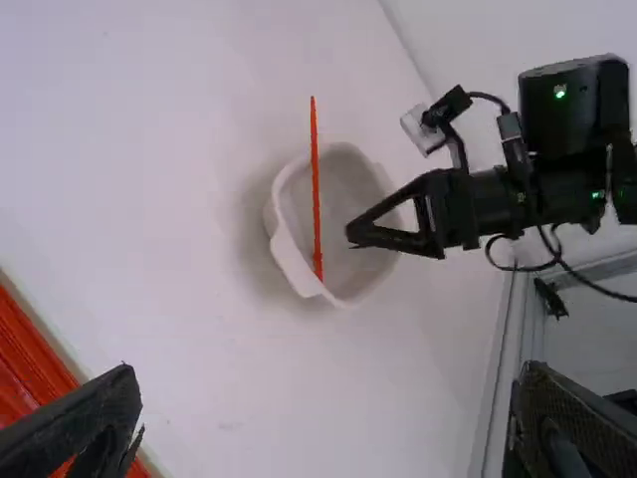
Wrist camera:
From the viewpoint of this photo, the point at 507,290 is 78.5 cm away.
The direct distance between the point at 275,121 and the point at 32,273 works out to 27.6 cm.
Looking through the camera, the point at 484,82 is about 83.6 cm away.
